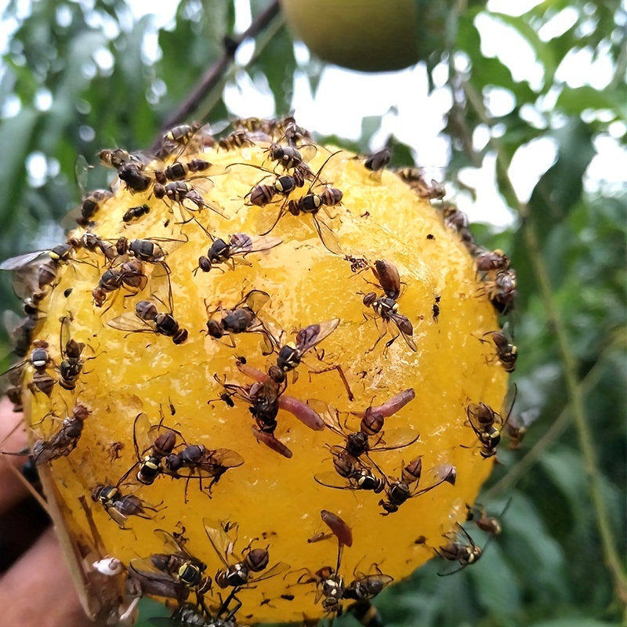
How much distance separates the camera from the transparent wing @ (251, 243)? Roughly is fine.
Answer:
approx. 12 centimetres
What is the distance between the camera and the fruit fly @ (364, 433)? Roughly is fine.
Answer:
approx. 12 centimetres
